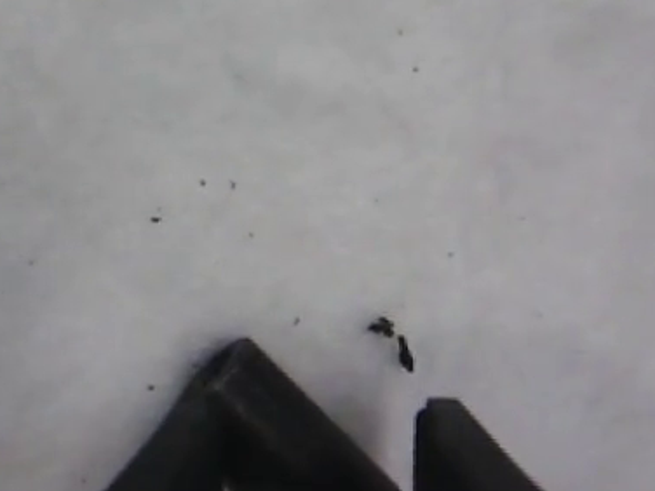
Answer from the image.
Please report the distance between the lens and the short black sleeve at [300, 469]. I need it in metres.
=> ~0.126 m
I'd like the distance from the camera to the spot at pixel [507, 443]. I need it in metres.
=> ~0.153 m
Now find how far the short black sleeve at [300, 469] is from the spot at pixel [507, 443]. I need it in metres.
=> ~0.045 m
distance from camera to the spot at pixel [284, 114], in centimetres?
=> ~13.3 cm
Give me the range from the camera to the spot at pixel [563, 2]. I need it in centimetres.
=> ~14.2 cm
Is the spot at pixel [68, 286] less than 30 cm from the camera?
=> Yes
